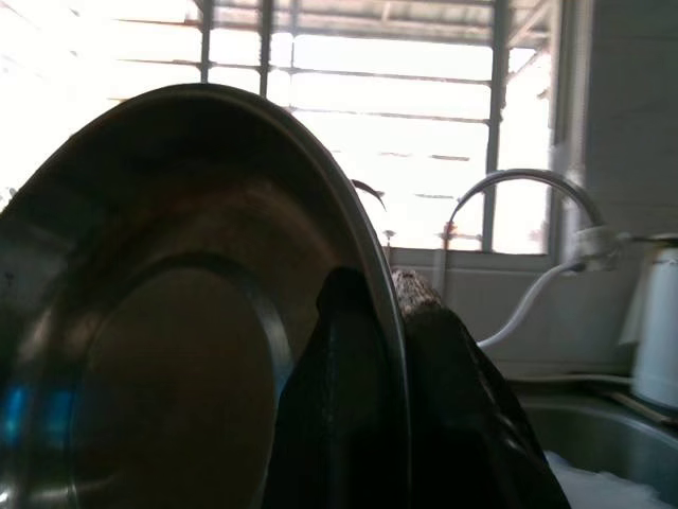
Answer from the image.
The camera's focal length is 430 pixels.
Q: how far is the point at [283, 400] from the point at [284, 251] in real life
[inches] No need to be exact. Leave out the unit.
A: 3
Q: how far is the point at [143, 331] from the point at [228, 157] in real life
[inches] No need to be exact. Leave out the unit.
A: 3
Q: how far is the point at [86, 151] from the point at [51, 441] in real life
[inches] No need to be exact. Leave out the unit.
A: 4
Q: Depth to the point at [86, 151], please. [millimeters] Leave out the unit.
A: 143
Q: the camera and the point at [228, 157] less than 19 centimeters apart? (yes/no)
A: Yes
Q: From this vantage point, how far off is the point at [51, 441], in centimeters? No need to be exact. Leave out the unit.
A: 16
